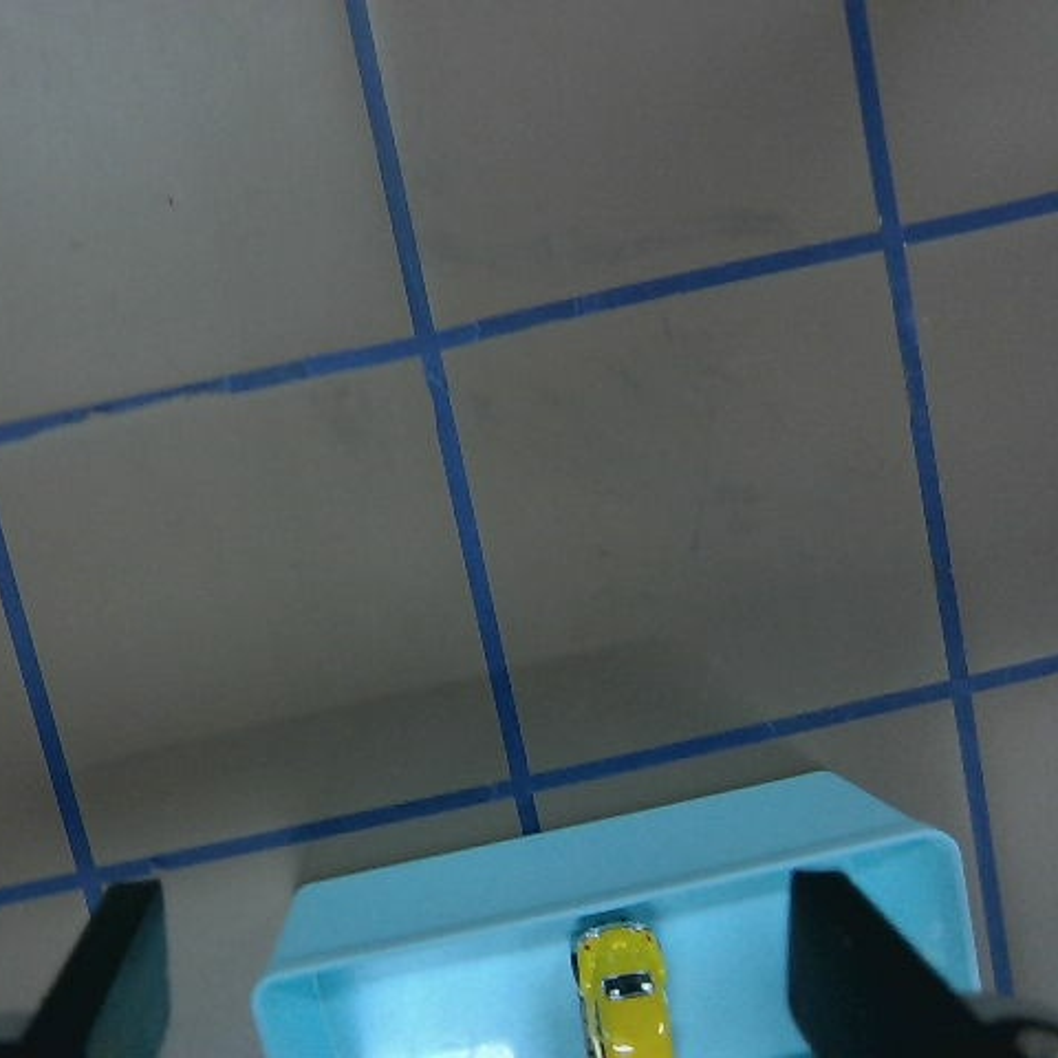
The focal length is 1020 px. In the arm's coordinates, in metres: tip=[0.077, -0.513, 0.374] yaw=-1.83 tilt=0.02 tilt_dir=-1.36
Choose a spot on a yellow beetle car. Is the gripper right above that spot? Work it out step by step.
Yellow beetle car: pixel (618, 959)
Going straight down, the gripper lands at: (407, 579)
Offset right in the image ≈ 0.100 m
Offset up in the image ≈ -0.186 m
Image right, in the arm's axes = (cos(yaw), sin(yaw)) = (cos(-1.83), sin(-1.83)) = (-0.256, -0.967)
Image up, in the arm's axes = (-sin(yaw), cos(yaw)) = (0.967, -0.256)
Move = offset right · image right + offset up · image up = 0.100 · (-0.256, -0.967) + (-0.186) · (0.967, -0.256) = (-0.205, -0.049) m
Goal = tip + move = (0.077, -0.513) + (-0.205, -0.049) = (-0.128, -0.562) m
Length of the move = √((-0.205)² + (-0.049)²) = 0.211 m
Lined up (within 0.02 m)? 0.211 ≥ 0.02, so no
